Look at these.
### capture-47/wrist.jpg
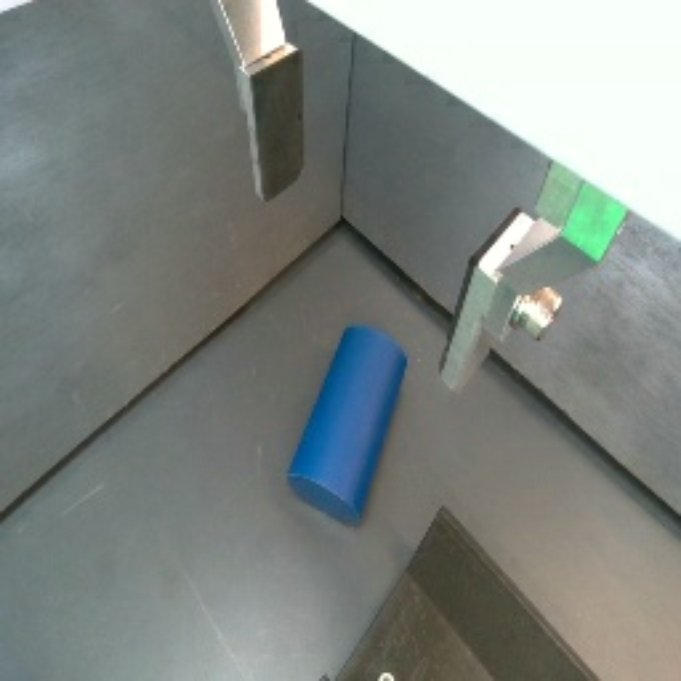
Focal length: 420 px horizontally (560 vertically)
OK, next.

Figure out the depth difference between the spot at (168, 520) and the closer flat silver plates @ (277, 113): Around 0.131 m
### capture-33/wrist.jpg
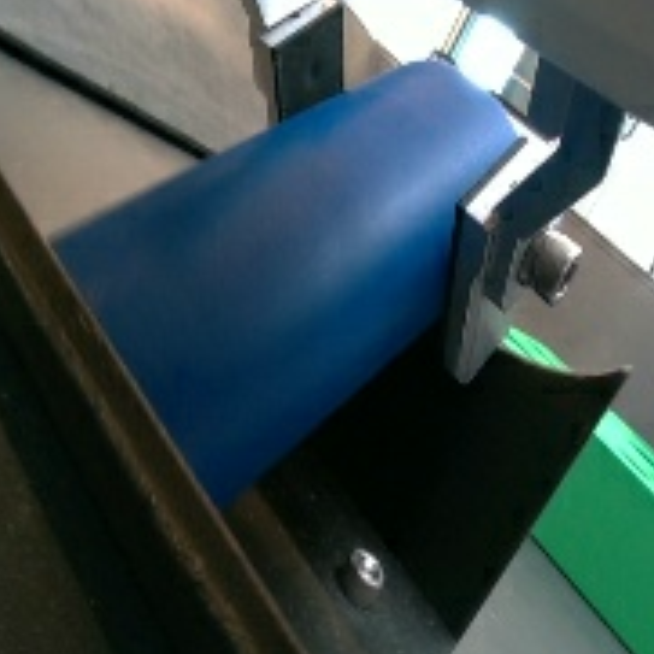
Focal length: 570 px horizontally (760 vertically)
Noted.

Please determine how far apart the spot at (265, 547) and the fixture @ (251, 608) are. Around 0.066 m
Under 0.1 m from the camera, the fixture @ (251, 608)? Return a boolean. True
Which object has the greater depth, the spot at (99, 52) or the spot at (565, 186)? The spot at (99, 52)
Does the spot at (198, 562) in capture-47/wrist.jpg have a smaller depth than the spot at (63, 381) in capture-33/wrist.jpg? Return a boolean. False
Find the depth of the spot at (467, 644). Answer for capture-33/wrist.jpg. Around 0.162 m
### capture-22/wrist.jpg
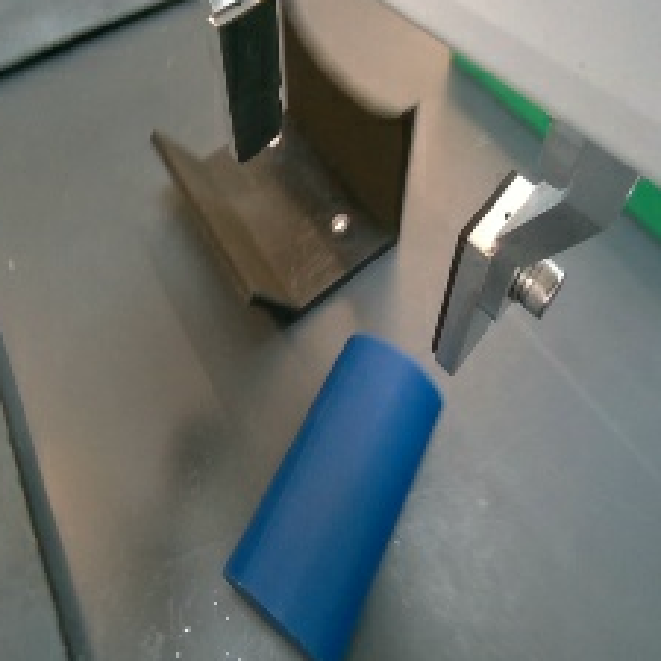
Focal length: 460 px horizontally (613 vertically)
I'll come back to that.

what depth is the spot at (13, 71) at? Around 0.365 m
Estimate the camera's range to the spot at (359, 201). Around 0.292 m
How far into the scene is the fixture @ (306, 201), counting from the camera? Around 0.293 m
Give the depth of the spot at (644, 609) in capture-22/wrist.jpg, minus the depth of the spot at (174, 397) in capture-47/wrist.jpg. -0.127 m
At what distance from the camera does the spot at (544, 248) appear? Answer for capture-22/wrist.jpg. Around 0.100 m
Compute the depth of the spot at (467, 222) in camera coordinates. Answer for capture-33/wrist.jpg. Around 0.106 m
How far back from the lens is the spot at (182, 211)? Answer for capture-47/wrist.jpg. Around 0.328 m
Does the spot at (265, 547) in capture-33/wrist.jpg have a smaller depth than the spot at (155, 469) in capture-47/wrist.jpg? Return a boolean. True
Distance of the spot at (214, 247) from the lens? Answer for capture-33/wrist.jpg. Around 0.099 m
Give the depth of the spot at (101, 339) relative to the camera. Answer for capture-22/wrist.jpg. Around 0.255 m
